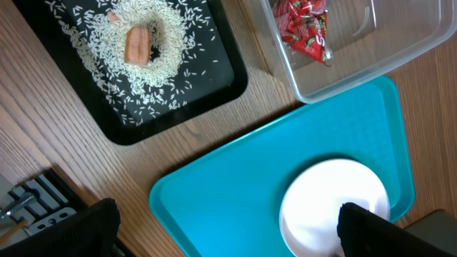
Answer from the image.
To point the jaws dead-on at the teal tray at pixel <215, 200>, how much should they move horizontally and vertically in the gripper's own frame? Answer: left by 2 centimetres, down by 20 centimetres
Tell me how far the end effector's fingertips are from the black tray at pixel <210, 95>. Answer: 24 centimetres
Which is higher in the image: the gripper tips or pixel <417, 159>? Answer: pixel <417, 159>
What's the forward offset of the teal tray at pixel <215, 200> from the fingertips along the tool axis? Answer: 22 centimetres
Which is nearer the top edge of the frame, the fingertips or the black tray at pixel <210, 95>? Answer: the black tray at pixel <210, 95>
